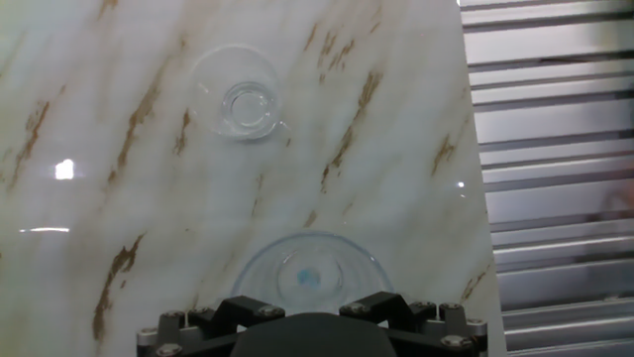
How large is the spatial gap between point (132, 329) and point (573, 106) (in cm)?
47.9

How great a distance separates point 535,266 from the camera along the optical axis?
440 millimetres

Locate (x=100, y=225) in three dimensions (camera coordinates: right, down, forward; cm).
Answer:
(-20.9, 4.8, 42.9)

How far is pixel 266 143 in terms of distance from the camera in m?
0.435

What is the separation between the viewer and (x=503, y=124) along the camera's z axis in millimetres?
442

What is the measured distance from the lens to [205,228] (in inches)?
16.97

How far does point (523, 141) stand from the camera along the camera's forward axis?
0.442 meters

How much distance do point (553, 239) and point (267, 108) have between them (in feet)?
1.007

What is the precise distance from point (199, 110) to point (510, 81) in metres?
0.306

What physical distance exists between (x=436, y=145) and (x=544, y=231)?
0.136 metres

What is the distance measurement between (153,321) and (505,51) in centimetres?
43.1

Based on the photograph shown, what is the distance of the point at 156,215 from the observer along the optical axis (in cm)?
43.0

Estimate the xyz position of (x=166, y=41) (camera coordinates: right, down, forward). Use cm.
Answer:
(-14.8, -12.9, 43.5)

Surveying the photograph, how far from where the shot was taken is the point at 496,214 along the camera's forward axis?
1.443 feet

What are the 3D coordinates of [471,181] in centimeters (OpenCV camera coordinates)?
(14.8, 0.7, 43.8)

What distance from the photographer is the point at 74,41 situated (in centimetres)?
43.3

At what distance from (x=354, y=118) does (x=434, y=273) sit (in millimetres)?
169

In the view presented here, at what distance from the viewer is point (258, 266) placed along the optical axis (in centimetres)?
42.7
